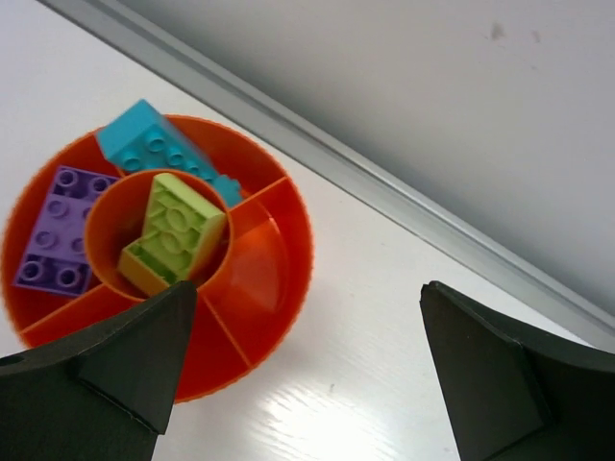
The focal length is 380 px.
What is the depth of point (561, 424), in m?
0.07
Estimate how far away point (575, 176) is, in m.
0.28
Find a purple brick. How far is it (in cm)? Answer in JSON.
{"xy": [54, 266], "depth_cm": 17.9}
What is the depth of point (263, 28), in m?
0.30
